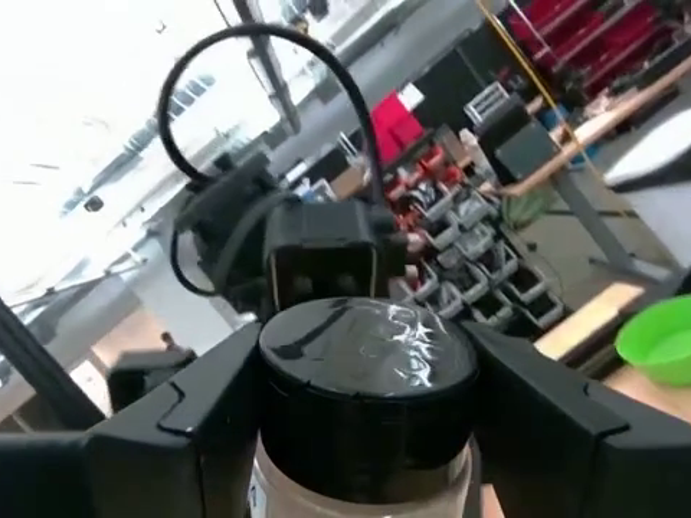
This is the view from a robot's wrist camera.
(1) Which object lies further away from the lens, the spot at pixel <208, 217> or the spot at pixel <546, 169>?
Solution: spot at pixel <546, 169>
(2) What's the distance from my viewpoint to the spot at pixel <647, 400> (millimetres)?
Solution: 566
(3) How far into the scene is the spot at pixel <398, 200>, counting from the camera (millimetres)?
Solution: 2255
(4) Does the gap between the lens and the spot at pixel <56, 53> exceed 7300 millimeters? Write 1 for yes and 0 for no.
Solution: 0
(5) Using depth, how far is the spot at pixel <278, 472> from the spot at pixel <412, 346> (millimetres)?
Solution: 34
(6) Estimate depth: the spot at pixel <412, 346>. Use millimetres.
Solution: 89
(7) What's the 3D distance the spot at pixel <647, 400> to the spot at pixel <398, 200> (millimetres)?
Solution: 1750
